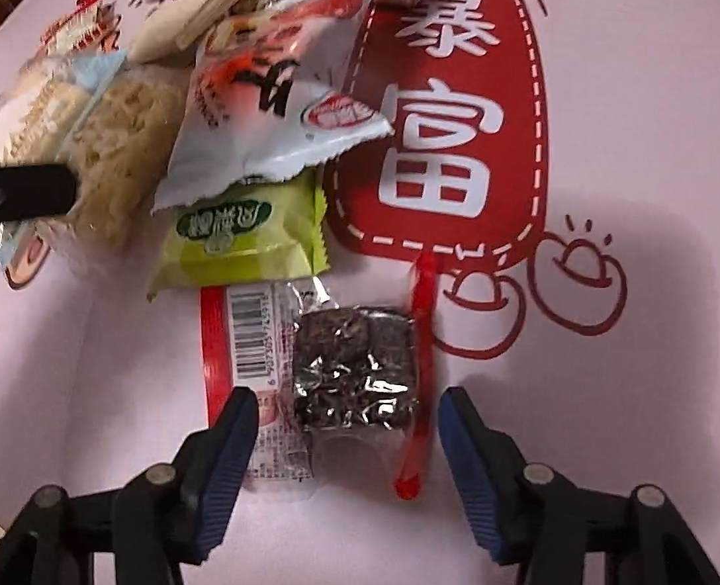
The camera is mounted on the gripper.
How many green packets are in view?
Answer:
Just one
What is the depth value of the red-and-white pack at (269, 99)? Tell me briefly.
Answer:
Somewhere near 0.110 m.
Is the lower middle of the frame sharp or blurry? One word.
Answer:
Sharp
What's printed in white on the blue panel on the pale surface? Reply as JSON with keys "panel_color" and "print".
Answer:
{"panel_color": "red, not blue", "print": "large Chinese characters"}
Quick one: depth of the spot at (415, 305)? Tell me briefly.
Answer:
Depth: 0.139 m.
What's the camera depth reading for the green pack at (241, 236)? Tell me briefly.
Answer:
0.133 m, roughly.
Compute the depth of the spot at (368, 423) in camera coordinates. Tell me briefly.
Answer:
Around 0.112 m.
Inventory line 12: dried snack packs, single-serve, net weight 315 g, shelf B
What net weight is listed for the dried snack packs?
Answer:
315 g
